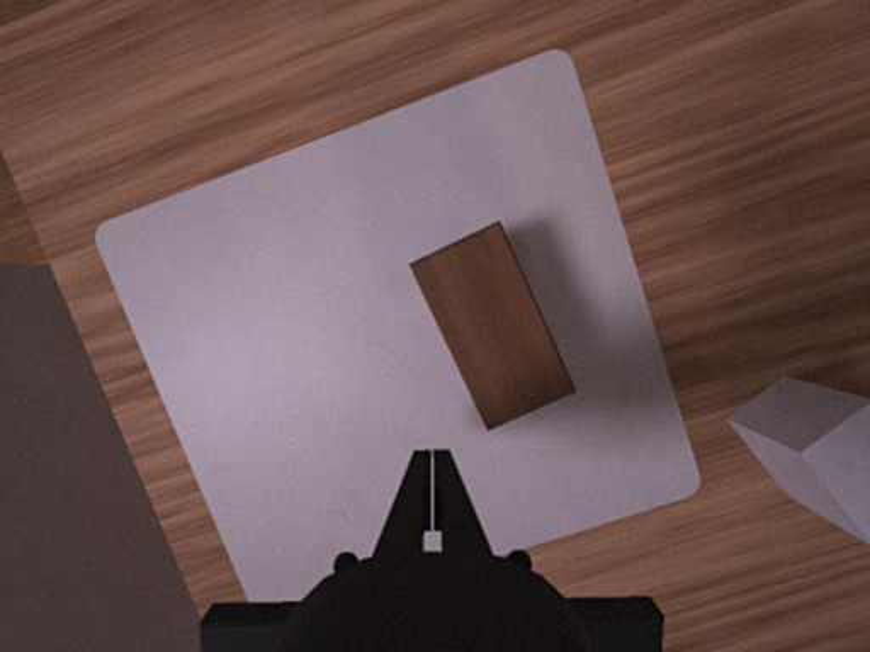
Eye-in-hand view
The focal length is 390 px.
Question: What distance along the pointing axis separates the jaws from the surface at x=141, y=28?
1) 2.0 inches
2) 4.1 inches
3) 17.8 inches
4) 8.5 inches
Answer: 1

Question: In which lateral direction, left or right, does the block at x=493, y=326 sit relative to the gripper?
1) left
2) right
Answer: 2

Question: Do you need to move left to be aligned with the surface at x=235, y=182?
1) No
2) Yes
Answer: 2

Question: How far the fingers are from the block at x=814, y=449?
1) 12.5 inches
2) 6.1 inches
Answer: 2

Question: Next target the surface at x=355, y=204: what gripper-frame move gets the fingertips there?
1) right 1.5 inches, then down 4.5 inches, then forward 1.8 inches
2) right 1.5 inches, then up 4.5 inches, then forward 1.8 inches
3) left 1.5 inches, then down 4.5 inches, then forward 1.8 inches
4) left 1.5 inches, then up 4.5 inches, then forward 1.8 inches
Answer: 4

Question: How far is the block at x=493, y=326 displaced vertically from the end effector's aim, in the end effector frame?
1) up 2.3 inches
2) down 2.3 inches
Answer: 1

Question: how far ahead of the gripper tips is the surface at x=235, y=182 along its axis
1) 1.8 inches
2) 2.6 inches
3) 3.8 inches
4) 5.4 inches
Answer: 1

